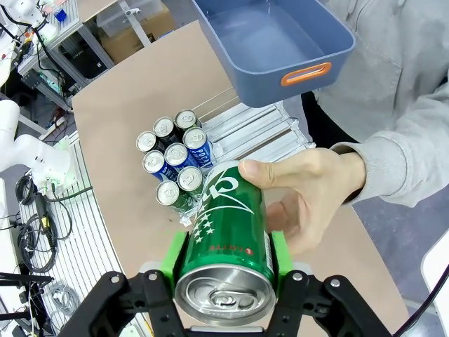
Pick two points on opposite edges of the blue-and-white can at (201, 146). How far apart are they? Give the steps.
Actual size ≈ 4.7 cm
Edge pixels: (191, 153), (210, 142)
Size in pixels = sqrt((210 - 191)^2 + (153 - 142)^2) = 22 px
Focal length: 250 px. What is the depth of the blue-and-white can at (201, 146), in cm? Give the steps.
Distance = focal length * actual size / size in pixels = 250 * 4.7 / 22 = 53.4 cm
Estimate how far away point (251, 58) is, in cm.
40.4
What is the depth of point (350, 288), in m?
0.090
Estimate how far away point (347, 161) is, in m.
0.227
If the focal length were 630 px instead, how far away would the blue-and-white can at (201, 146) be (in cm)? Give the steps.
Distance = focal length * actual size / size in pixels = 630 * 4.7 / 22 = 134.6 cm
